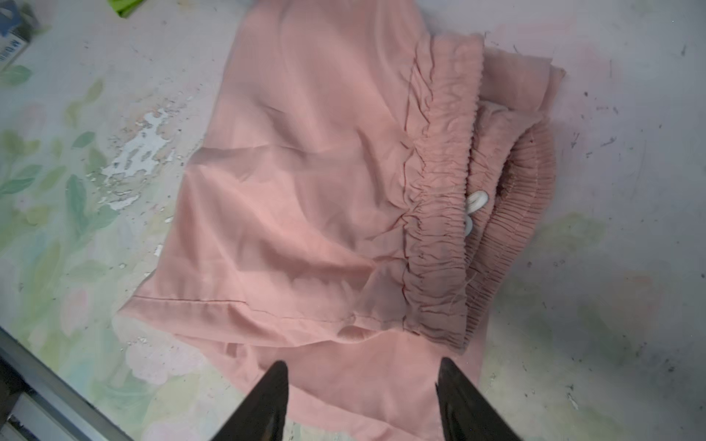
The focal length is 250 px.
[request] Counting everything to the gripper's left as seen by the camera, is the gathered waistband at [439, 213] one of the things counted?
(A) yes
(B) no
[reply] (B) no
[request] If the white drawstring at [475, 200] were moved to the opposite side of the gripper, would it then be to the right of the gripper from the camera's view?
(A) no
(B) yes
[reply] (A) no
[request] If the gathered waistband at [439, 213] were moved to the opposite side of the gripper, would it then be to the left of the gripper from the camera's view?
(A) yes
(B) no
[reply] (A) yes
